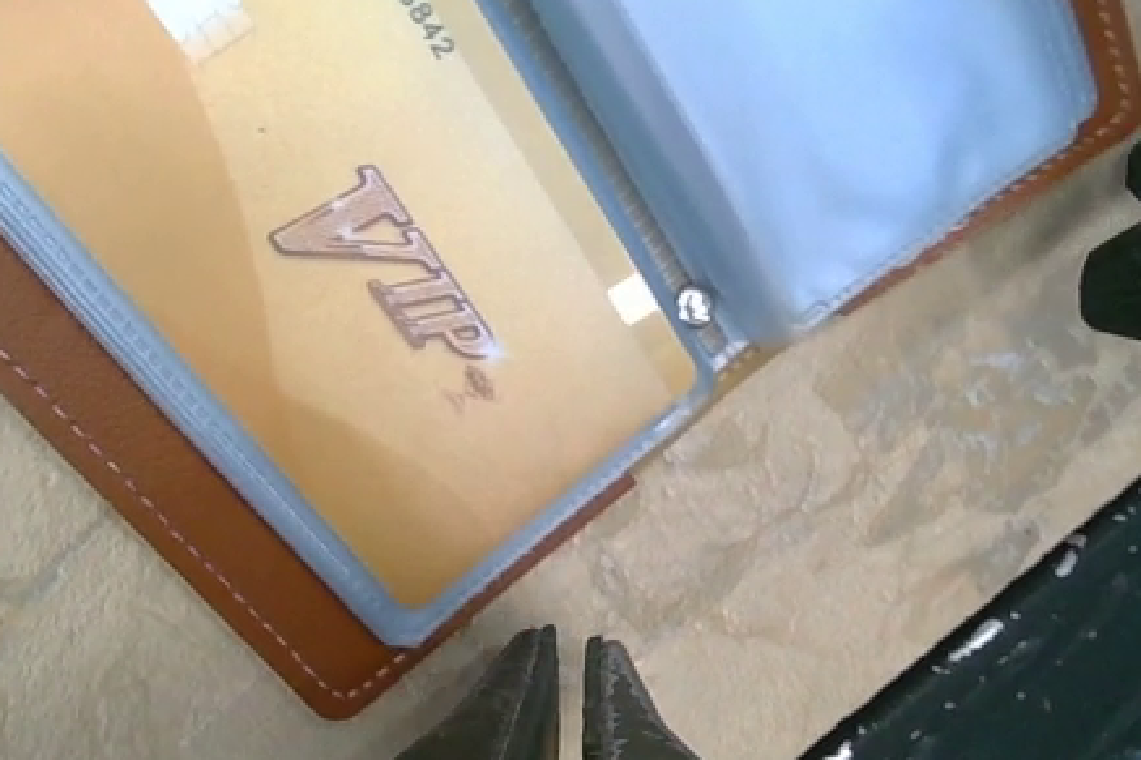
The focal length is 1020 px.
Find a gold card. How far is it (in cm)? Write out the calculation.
Location: (257, 92)
Edge pixels: (160, 333), (505, 57)
Size in the image = sqrt((505 - 160)**2 + (333 - 57)**2) = 442 px
Real size ~ 5.3 cm
Distance = focal length * real size / size in the image = 1020 * 5.3 / 442 = 12.2 cm
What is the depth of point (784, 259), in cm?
14.6
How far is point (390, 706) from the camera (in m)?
0.153
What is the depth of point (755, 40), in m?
0.134
